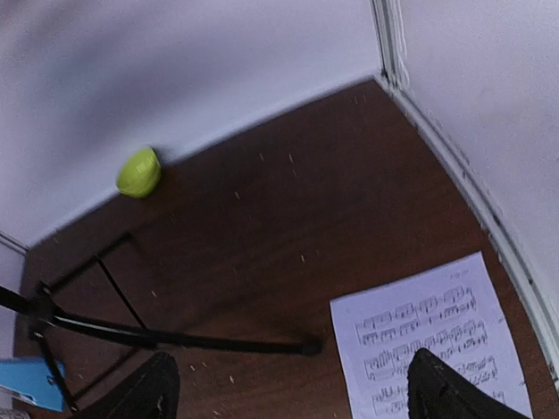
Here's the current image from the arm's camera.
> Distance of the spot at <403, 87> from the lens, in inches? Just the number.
21.5
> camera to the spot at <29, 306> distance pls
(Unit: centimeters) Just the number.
23.3
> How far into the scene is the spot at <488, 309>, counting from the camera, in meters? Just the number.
0.293
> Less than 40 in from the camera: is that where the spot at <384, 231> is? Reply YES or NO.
YES
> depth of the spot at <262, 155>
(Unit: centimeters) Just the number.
54.9
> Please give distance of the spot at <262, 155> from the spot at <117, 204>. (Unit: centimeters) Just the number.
37.2
